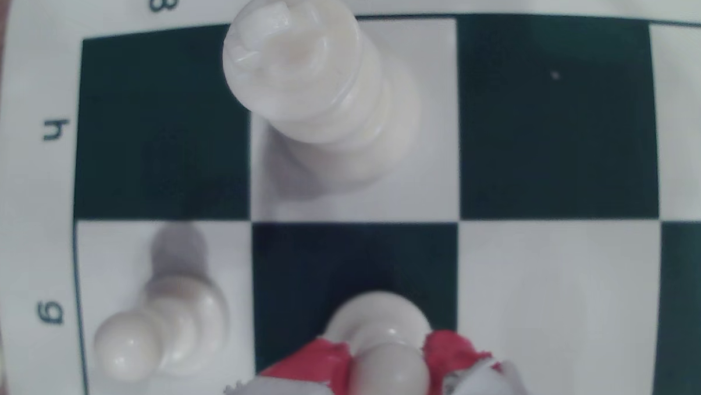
What depth does the camera see the small cream pawn located at (x=378, y=313) at? Give it in mm. Answer: 121 mm
I want to know how far the small cream pawn located at (x=378, y=313) is from the point at (x=335, y=41). Give it in mm. Answer: 59 mm
If you measured straight from the point at (x=173, y=233) to the point at (x=576, y=345) with a ruler, what would you get? Give it in mm. Answer: 78 mm
If I'm looking through this camera, how far away is the point at (x=173, y=233)? Give it in mm. Answer: 134 mm
Is the point at (x=28, y=211) in excess of 89 mm from the lens? Write 1 for yes and 0 for no. Answer: 1
camera to the point at (x=335, y=41) distance pls
Give it in mm. Answer: 74 mm
what is distance of the point at (x=576, y=345) to the camera
Give it in mm. Answer: 123 mm
For this image, determine the depth of the point at (x=695, y=231). Give it in mm. Answer: 120 mm
